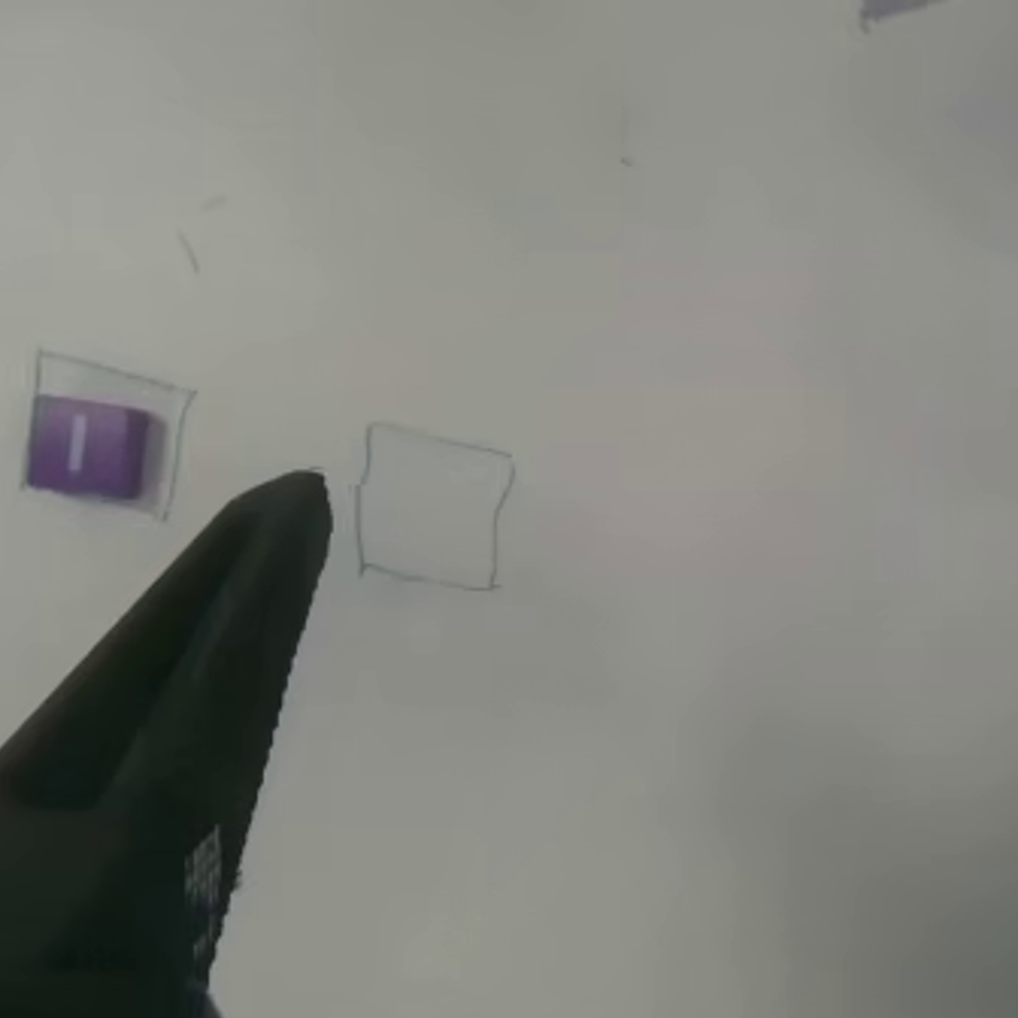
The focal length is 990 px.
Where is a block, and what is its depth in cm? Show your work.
Pixel: (86, 434)
Endpoints: (83, 495), (94, 405)
Size in the image = √((94 − 83)² + (495 − 405)²) = 91 px
True size ≈ 2.9 cm
Distance = focal length × true size / size in the image = 990 × 2.9 / 91 = 31.5 cm
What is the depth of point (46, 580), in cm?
32.5
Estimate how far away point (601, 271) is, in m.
0.330
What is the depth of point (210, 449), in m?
0.326
